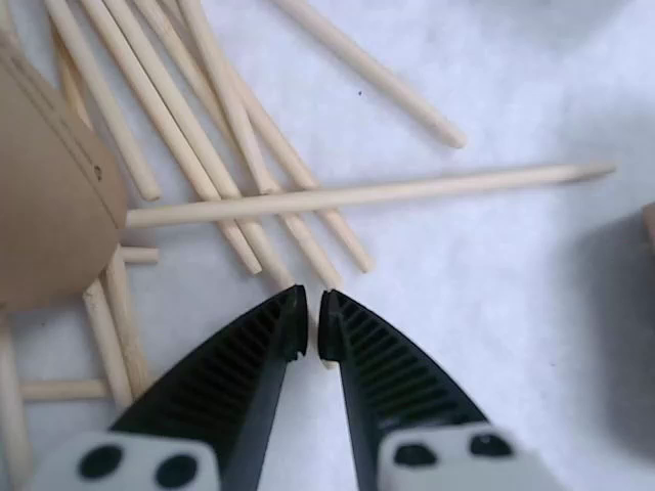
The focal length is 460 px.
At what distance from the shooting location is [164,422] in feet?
0.278

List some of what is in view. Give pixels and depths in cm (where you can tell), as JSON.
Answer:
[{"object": "chopsticks", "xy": [206, 153], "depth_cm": 13.9}, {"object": "upright cup", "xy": [46, 205]}]

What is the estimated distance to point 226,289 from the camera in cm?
14.7

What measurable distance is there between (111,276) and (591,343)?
155mm

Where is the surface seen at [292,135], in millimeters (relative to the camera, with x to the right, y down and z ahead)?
(-15, -35, 148)

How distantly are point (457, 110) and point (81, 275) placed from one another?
0.123 meters

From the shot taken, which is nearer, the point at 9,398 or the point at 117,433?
the point at 117,433

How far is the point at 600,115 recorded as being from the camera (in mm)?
155

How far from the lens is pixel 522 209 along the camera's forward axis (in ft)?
0.504

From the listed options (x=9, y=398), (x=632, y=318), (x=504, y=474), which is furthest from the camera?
(x=632, y=318)

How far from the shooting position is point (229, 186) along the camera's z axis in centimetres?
14.1

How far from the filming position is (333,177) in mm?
149

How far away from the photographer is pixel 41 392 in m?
0.138

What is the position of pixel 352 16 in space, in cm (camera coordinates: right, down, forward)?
(0.5, -7.4, 15.0)

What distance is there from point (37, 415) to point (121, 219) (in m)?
0.067

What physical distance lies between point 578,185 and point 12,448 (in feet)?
0.635

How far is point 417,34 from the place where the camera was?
152 mm

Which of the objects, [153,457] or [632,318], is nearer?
[153,457]
